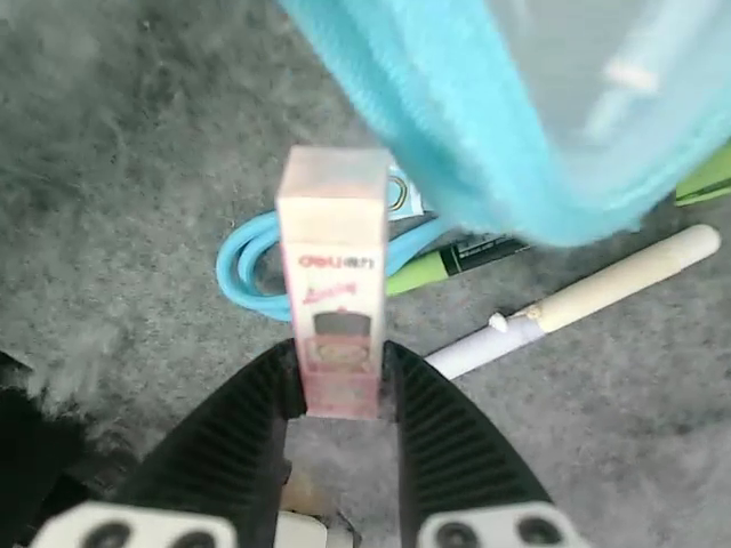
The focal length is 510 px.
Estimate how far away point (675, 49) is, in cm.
15.2
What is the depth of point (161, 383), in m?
0.22
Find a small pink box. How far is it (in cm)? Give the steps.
Position in the image: (334, 275)
Opposite edges: (285, 282), (384, 283)
Apparent size = √((384 − 285)² + (283 − 282)²) = 99 px
Real size ≈ 2.0 cm
Distance = focal length × real size ÷ apparent size = 510 × 2.0 ÷ 99 = 10.3 cm
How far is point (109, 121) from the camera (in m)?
0.17
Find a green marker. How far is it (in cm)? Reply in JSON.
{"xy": [440, 266], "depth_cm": 18.2}
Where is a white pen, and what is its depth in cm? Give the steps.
Position in the image: (594, 291)
Opposite edges: (568, 287), (582, 317)
Apparent size = √((582 − 568)² + (317 − 287)²) = 33 px
Real size ≈ 1.2 cm
Distance = focal length × real size ÷ apparent size = 510 × 1.2 ÷ 33 = 18.5 cm
